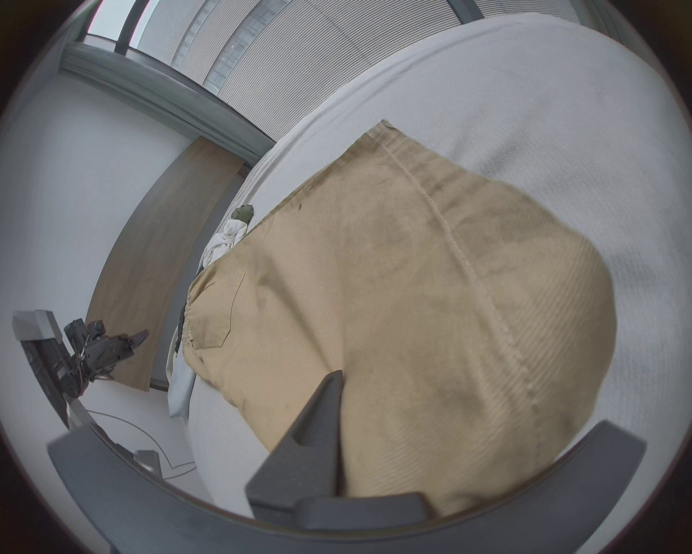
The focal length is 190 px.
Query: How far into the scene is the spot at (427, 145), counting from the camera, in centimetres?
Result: ~11.5 cm.
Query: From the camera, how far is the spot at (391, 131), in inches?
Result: ~5.4 in.
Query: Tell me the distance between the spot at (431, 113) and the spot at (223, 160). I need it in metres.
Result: ~1.404 m.
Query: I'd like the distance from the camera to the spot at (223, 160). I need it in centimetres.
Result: ~99.6 cm.
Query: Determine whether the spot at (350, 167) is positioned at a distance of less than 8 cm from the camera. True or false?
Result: False.
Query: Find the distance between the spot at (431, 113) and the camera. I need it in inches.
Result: ~5.2 in.
